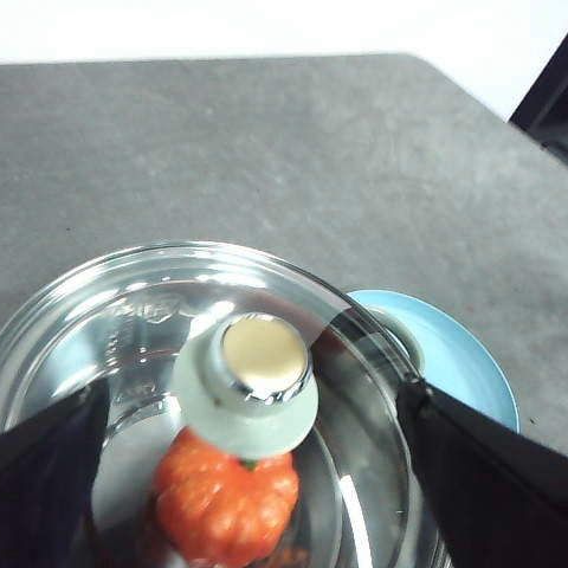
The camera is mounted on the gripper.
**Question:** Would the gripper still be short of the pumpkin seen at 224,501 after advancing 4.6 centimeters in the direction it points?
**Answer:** Yes.

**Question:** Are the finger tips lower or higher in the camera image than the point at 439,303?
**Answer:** Lower.

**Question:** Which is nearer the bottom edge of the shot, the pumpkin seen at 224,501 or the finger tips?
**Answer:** The pumpkin seen at 224,501.

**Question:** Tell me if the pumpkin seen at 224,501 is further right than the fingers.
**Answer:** No.

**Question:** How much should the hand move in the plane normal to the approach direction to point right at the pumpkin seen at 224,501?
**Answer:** Left 1.6 centimeters, down 13.1 centimeters.

